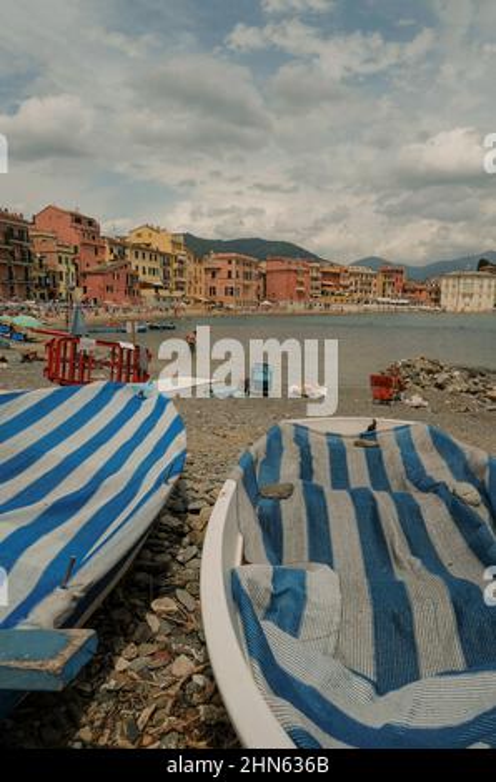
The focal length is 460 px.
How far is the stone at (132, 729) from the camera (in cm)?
248.0
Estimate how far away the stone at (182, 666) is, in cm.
292.0
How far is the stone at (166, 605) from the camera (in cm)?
346.6
